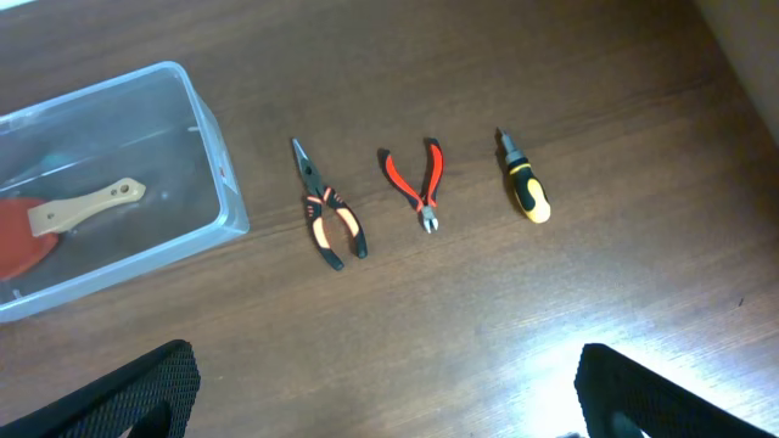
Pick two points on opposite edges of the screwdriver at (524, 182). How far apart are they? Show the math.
Physical span ≈ 12.8 cm
Opposite edges: (498, 129), (544, 222)
Span in pixels = √((544 - 498)² + (222 - 129)²) = 104 px
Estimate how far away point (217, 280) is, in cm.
45.5
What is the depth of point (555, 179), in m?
0.475
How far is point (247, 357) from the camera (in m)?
0.438
